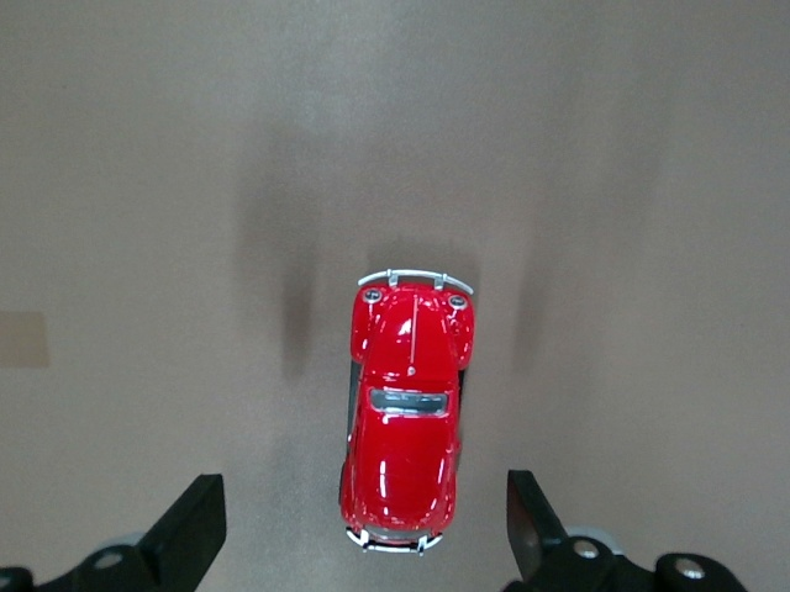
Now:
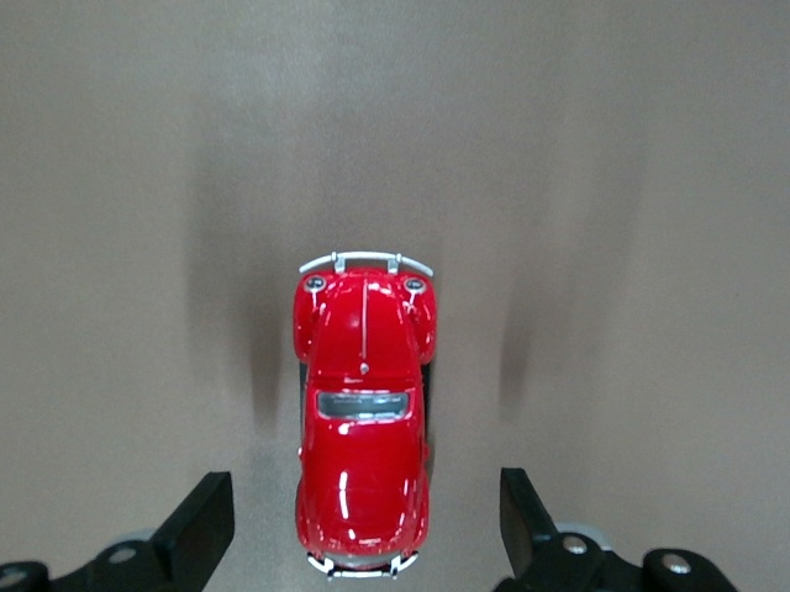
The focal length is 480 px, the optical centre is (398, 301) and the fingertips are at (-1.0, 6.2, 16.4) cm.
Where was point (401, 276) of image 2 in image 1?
[445, 293]
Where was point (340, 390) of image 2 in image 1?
[389, 388]
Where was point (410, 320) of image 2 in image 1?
[452, 331]
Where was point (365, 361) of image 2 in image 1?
[413, 365]
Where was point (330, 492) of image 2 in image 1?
[372, 474]
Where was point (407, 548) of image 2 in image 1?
[435, 528]
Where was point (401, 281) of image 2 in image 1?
[446, 297]
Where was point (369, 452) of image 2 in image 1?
[409, 442]
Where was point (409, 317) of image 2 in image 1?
[451, 329]
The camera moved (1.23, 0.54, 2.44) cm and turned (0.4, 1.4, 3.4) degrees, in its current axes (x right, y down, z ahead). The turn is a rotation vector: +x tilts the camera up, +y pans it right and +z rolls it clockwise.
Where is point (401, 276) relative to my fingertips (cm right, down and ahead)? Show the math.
Same point in image 1: (445, 293)
Lens distortion: small
With the camera's turn undone = (445, 293) rotated by (-0.4, -1.4, -3.4) degrees = (433, 294)
Disparity in x = 433 - 401 = 32 px
Pixels from centre = 433 - 398 = 35 px
Depth = (focal length * move right - pixels from centre * move ahead) / disparity = (480 * 1.23 - 35 * 2.44) / 32 = (590.4 - 85.4) / 32 = 505 / 32 = 15.8 cm
Right of the camera = (x - centre x) * depth / focal length = (401 - 398) * 15.8 / 480 = 0.1 cm
Down from the camera = (y - centre y) * depth / focal length = (276 - 301) * 15.8 / 480 = -0.8 cm
Offset = (right, down, depth) - fingertips = (0.1, -0.8, 15.8) - (-1.0, 6.2, 16.4) = (1.1, -7.0, -0.6) cm
Between the fingers? no
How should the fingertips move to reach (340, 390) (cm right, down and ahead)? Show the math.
Same point in image 1: (389, 388)
Lens distortion: small
With the camera's turn undone = (389, 388) rotated by (-0.4, -1.4, -3.4) degrees = (383, 392)
Disparity in x = 383 - 340 = 43 px
Pixels from centre = 383 - 398 = -15 px
Depth = (focal length * move right - pixels from centre * move ahead) / disparity = (480 * 1.23 - (-15) * 2.44) / 43 = (590.4 - (-36.6)) / 43 = 627 / 43 = 14.6 cm
Right of the camera = (x - centre x) * depth / focal length = (340 - 398) * 14.6 / 480 = -1.8 cm
Down from the camera = (y - centre y) * depth / focal length = (390 - 301) * 14.6 / 480 = 2.7 cm
Offset = (right, down, depth) - fingertips = (-1.8, 2.7, 14.6) - (-1.0, 6.2, 16.4) = (-0.8, -3.5, -1.8) cm
Between the fingers? no
